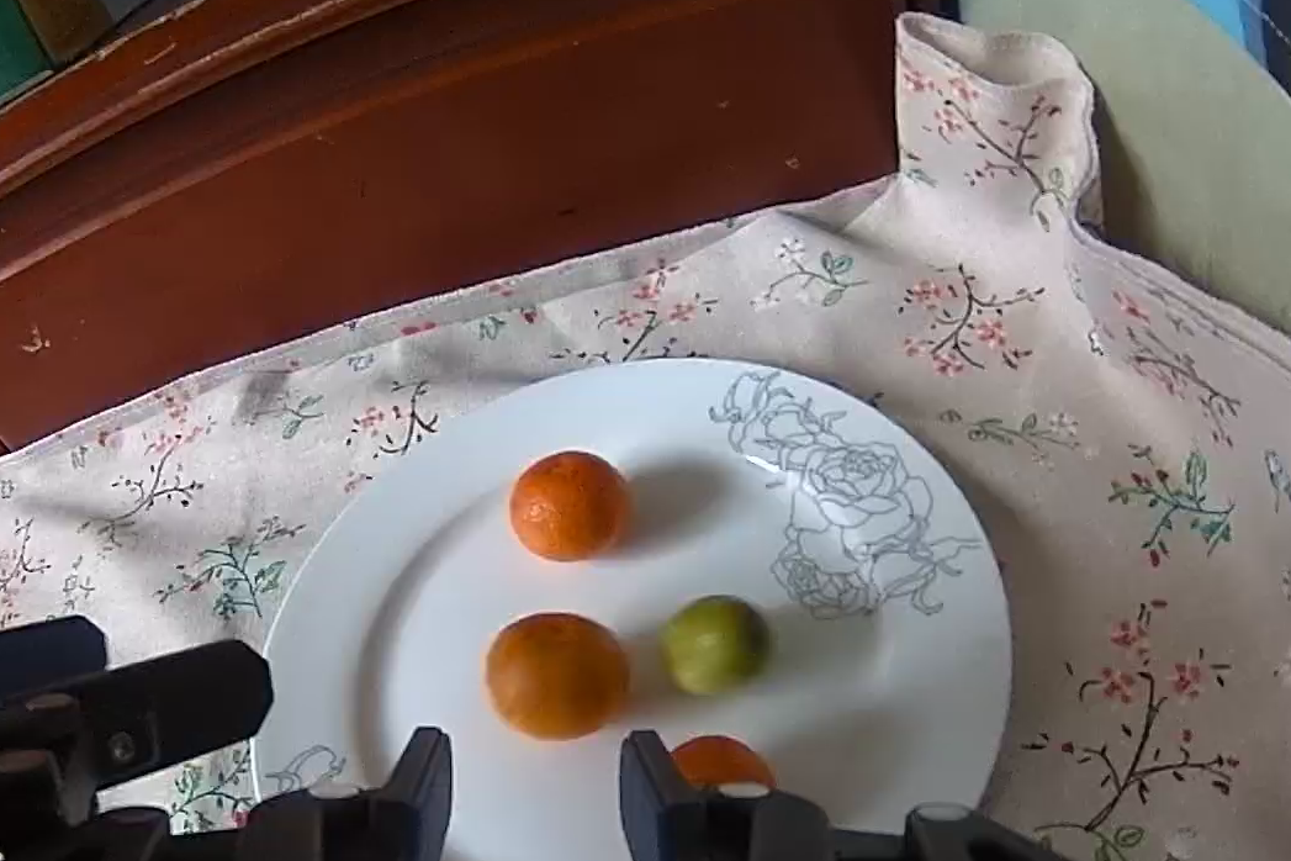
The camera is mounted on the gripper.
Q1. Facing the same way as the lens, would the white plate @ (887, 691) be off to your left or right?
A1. Right

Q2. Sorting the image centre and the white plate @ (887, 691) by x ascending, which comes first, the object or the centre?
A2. The centre

